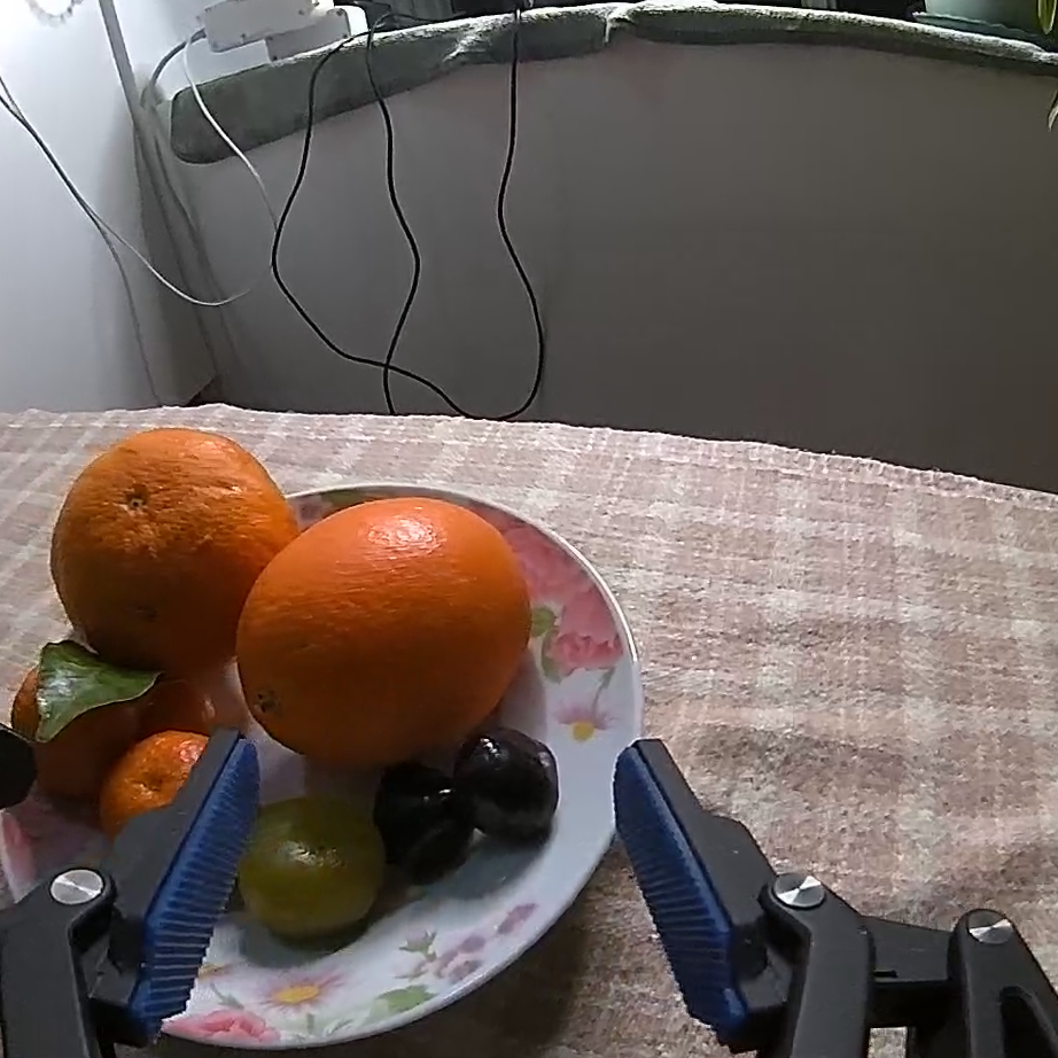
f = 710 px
Would placing the larger orange near (383, 633) require more free space than placing the dark round fruit near (505, 778)? Format: JSON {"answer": "yes"}
Which of the dark round fruit near (505, 778) or the larger orange near (383, 633) would throw a shadow covering less area if both stood equally far from a single light? Format: JSON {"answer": "the dark round fruit"}
